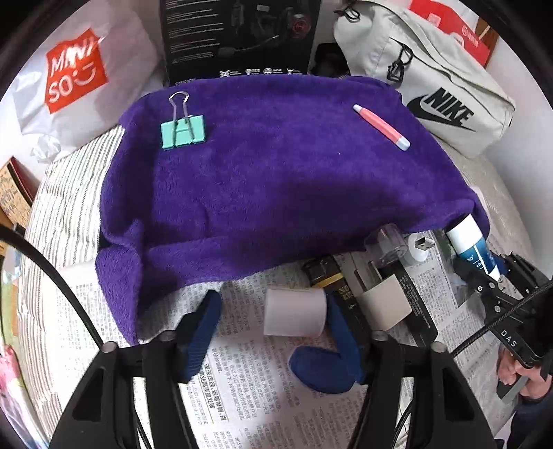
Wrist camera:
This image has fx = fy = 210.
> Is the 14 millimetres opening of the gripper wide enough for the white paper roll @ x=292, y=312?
No
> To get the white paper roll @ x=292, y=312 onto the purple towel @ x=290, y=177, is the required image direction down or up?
Up
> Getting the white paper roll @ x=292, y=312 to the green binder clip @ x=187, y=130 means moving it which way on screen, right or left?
Left
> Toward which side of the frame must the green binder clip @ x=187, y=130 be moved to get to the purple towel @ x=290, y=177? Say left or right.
Right
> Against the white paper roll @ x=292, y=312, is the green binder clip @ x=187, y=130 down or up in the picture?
Up
